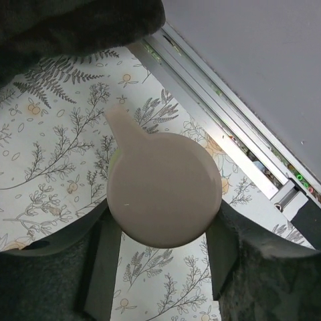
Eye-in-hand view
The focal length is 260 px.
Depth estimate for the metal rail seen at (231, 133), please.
323mm.

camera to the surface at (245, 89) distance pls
331mm.

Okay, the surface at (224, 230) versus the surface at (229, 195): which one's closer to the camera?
The surface at (224, 230).

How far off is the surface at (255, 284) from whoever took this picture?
61mm.

